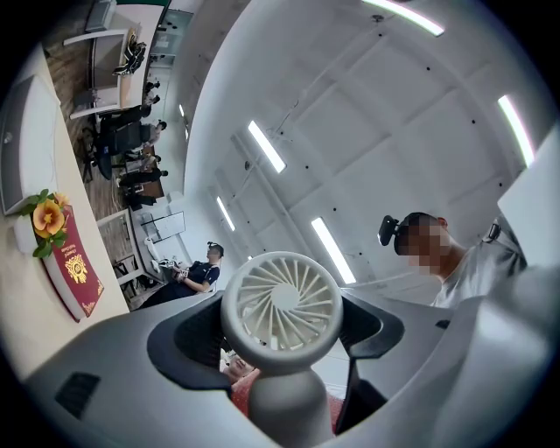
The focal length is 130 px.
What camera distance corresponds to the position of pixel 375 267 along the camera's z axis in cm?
242.8

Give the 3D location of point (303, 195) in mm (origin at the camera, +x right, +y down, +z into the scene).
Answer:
(555, -749, 3094)

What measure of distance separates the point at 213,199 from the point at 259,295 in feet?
19.614

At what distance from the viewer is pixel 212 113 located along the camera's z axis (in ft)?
8.200

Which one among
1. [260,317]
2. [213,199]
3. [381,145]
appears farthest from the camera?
[213,199]

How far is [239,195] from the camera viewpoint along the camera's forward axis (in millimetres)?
4277

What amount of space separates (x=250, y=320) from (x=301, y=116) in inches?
134.18

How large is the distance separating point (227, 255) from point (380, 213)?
4878 mm

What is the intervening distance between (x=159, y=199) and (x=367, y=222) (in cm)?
644.5

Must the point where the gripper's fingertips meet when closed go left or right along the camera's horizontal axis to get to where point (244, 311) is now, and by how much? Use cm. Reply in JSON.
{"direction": "left", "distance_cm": 3.1}

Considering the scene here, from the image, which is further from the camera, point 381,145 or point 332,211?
point 332,211

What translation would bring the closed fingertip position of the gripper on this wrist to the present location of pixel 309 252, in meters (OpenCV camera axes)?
(0.729, 0.589, 3.143)

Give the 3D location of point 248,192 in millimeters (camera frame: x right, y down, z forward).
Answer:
(-972, -1068, 4040)

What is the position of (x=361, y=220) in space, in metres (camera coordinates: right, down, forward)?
(1.639, -0.137, 2.415)

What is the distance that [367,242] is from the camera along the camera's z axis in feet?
8.043

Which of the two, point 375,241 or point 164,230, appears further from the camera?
point 164,230

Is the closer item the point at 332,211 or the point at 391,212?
the point at 391,212

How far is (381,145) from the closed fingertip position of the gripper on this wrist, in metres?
2.813

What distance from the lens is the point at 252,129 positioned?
2.211m

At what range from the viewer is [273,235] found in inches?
156.06

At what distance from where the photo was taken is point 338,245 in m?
2.022

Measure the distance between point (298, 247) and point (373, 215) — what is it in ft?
6.131

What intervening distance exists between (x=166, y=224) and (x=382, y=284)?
5.859 meters

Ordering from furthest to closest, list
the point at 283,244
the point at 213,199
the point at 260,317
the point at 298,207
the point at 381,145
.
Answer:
the point at 213,199 → the point at 283,244 → the point at 298,207 → the point at 381,145 → the point at 260,317

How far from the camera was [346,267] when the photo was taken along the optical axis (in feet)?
6.571

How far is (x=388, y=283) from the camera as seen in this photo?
7.107 ft

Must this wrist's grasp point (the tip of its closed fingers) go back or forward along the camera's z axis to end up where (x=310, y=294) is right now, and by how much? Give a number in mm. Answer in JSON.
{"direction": "back", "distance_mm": 26}
